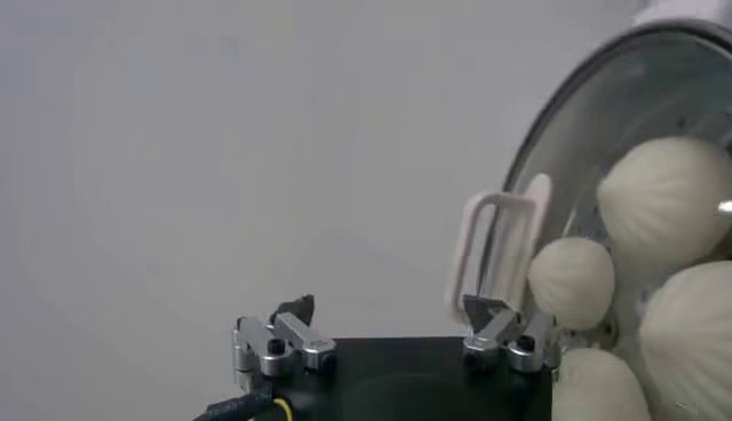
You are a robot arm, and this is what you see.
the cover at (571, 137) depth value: 31.8 cm
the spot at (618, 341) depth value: 27.3 cm
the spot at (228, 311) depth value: 61.2 cm
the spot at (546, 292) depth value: 30.1 cm
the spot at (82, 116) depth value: 63.1 cm
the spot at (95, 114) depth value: 63.0 cm
